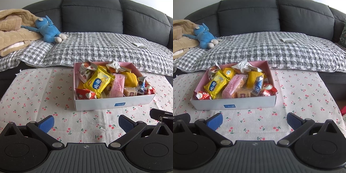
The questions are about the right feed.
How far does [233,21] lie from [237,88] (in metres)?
0.766

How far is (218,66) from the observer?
336 mm

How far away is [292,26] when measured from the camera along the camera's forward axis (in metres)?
0.732

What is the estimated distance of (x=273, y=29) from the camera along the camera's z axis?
770 millimetres

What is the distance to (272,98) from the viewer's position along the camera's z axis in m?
0.251

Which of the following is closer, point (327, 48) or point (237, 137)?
point (237, 137)

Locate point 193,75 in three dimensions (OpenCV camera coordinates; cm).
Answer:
(-34.7, -6.1, 43.9)

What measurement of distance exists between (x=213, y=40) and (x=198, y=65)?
0.916ft

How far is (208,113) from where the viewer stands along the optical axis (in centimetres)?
26.6

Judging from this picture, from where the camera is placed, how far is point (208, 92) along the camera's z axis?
0.285 meters

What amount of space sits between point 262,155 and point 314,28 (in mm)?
1005

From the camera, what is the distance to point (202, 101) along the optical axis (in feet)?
0.808

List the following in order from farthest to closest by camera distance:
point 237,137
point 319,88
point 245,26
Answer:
point 245,26
point 319,88
point 237,137

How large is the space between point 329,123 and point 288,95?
0.238m

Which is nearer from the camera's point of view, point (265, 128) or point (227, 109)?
point (265, 128)

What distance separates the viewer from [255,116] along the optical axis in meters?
0.255

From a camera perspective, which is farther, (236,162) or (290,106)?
(290,106)

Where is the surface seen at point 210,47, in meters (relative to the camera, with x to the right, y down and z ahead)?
(-0.347, -0.286, 0.606)

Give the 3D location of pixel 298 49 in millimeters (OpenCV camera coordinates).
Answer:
(184, -178, 423)

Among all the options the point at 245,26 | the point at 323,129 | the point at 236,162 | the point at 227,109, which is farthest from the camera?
the point at 245,26

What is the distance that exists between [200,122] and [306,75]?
40.9 centimetres

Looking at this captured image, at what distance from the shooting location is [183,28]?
649mm

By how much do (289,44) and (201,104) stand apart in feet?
1.543
